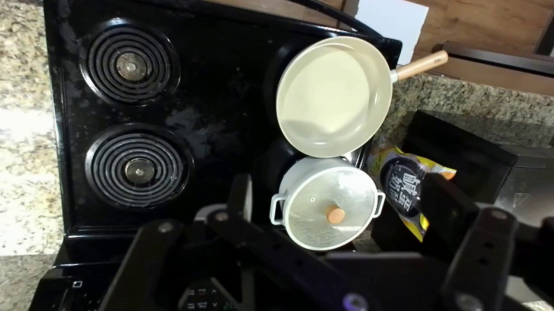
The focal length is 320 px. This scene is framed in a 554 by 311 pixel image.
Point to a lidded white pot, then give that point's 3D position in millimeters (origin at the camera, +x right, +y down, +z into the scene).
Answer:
(320, 207), at (105, 130, 808)

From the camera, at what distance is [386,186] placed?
2.918ft

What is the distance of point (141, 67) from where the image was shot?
0.650 m

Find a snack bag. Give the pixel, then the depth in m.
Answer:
[402,186], 0.835 m

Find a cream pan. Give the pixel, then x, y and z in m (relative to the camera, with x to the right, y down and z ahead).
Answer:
(331, 87), at (0.127, -0.170, 0.773)

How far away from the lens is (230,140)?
786 millimetres

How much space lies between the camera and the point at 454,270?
0.080 metres

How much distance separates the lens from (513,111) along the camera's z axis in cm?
106.0

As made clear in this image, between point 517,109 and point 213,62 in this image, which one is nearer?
point 213,62

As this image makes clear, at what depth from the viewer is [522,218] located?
73.2 cm

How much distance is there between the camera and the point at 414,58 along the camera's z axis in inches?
72.14

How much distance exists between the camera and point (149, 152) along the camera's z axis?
73.0 centimetres

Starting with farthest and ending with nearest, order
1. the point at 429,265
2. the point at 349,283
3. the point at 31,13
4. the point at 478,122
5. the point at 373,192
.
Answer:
the point at 478,122 → the point at 373,192 → the point at 31,13 → the point at 429,265 → the point at 349,283

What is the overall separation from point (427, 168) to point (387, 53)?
0.990 ft

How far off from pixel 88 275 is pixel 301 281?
2.442ft

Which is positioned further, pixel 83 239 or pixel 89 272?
pixel 83 239

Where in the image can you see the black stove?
(216, 108)

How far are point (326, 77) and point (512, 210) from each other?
0.514 meters

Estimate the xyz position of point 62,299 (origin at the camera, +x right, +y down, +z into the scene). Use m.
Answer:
(-0.416, 0.274, 0.609)

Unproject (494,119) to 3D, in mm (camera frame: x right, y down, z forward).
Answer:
(710, -124, 1051)

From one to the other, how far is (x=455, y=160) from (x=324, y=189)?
1.079 feet
